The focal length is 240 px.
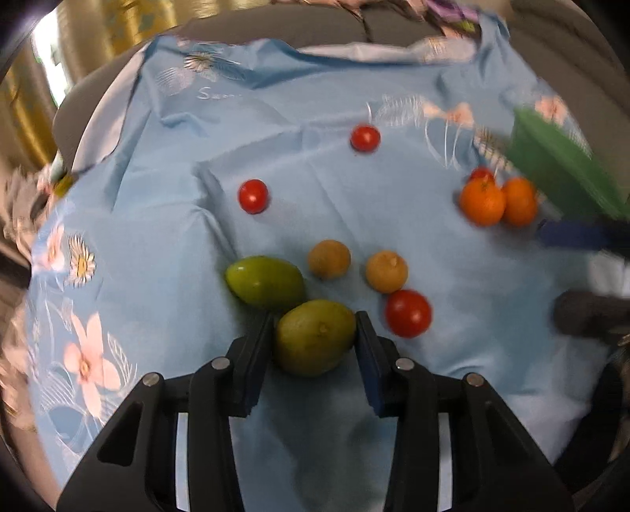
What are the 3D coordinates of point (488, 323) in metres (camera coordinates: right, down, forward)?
(0.117, 0.045, 0.129)

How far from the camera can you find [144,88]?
0.889ft

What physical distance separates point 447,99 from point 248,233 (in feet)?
1.31

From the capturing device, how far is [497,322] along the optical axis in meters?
0.13

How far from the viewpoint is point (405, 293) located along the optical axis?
5.12 inches

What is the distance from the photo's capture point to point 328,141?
0.757 feet

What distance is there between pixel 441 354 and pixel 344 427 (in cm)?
7.1

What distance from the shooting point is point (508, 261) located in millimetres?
154

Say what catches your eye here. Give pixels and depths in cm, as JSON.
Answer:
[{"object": "red tomato", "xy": [408, 314], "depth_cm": 12.2}, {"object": "green fruit", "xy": [315, 343], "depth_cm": 9.8}]

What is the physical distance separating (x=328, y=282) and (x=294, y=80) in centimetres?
43.6

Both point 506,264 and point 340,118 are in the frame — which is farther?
point 340,118

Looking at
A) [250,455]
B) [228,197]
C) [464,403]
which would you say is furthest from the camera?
[228,197]

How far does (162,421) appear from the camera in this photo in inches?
1.97

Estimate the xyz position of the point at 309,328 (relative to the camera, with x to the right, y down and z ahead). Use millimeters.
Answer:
(-3, 30, 101)

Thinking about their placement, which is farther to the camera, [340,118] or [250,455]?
[340,118]

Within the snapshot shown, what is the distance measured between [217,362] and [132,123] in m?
0.47

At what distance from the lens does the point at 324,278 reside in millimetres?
148

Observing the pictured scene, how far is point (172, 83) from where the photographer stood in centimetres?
29.4
